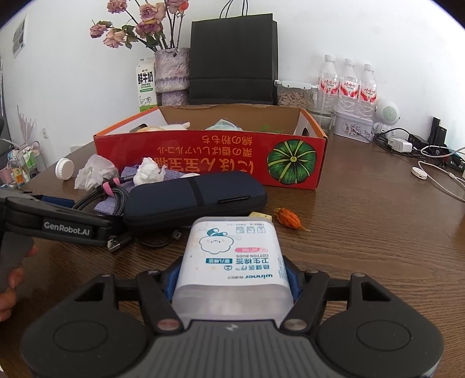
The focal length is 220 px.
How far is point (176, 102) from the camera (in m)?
0.624
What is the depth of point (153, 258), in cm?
17.7
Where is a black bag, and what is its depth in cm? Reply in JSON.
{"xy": [232, 58], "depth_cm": 49.3}
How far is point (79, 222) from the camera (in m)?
0.134
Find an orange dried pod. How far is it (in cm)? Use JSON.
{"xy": [289, 218], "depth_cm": 20.3}
